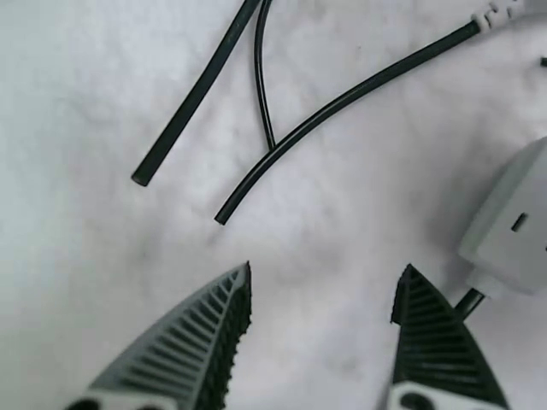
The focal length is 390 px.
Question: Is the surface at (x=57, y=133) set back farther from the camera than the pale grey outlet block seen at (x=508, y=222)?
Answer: yes

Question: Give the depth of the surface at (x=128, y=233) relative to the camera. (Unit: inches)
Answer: 6.9 in

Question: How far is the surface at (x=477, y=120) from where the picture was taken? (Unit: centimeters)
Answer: 14.9 cm

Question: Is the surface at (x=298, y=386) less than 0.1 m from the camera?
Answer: no

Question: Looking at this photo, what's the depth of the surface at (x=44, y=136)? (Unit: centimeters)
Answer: 18.7 cm

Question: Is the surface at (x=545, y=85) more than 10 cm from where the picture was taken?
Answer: yes

